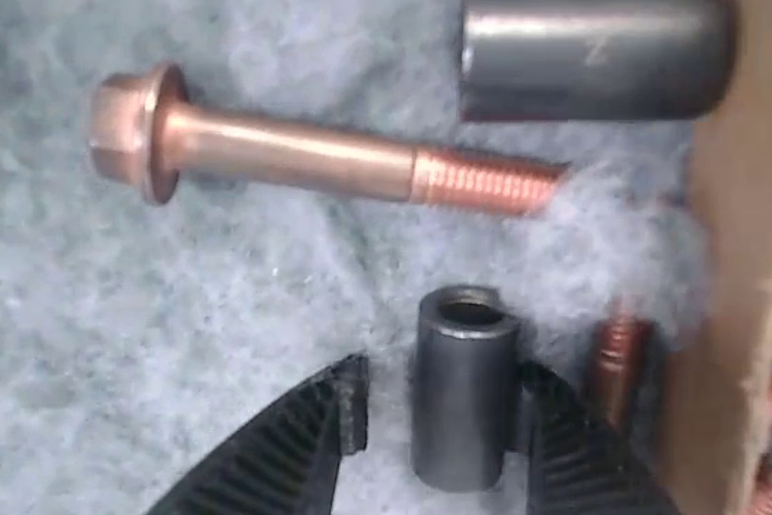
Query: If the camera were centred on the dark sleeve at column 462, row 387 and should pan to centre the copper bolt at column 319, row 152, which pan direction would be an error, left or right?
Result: right
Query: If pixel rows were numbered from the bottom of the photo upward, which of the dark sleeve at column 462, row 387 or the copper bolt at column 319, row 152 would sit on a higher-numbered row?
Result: the copper bolt
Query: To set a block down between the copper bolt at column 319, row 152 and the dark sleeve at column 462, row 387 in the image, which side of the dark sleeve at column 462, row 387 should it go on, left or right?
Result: left
